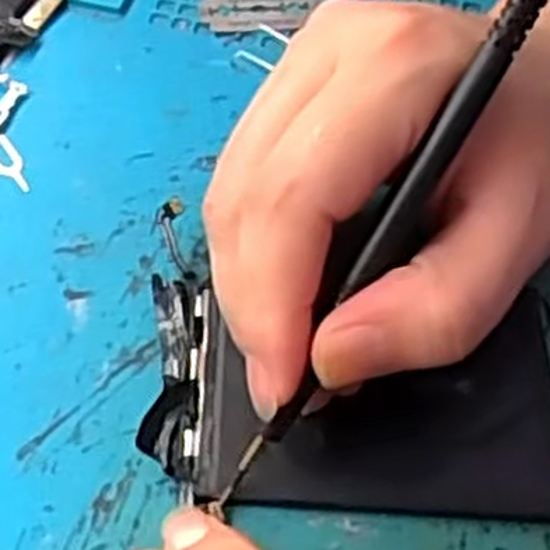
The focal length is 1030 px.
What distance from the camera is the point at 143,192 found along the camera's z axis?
300mm

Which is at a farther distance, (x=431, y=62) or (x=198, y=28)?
(x=198, y=28)

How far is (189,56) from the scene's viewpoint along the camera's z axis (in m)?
0.336

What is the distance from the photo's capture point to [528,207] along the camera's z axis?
9.16 inches

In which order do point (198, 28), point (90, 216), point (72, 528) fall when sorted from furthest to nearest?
point (198, 28)
point (90, 216)
point (72, 528)

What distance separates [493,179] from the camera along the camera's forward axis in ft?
0.761

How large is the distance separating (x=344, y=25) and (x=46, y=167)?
0.111m

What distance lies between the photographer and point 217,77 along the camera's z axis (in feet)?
1.086

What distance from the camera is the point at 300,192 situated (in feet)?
0.695

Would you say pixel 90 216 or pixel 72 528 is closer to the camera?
pixel 72 528

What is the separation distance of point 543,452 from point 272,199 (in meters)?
0.098

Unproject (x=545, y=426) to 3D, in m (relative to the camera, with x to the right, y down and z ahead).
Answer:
(0.066, 0.036, 0.265)

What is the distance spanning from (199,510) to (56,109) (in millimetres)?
137

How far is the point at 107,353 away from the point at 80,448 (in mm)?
27

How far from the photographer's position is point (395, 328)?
220 millimetres

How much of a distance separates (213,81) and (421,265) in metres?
0.130

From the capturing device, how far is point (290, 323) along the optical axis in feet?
0.723

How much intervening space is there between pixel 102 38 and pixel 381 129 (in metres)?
0.153

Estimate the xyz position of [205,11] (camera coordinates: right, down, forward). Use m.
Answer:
(-0.024, -0.091, 0.348)

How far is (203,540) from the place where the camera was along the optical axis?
229mm

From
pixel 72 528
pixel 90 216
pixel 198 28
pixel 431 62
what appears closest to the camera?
pixel 431 62

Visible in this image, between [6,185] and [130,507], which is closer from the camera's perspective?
[130,507]

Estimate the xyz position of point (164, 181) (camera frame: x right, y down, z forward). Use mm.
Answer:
(-33, -28, 303)
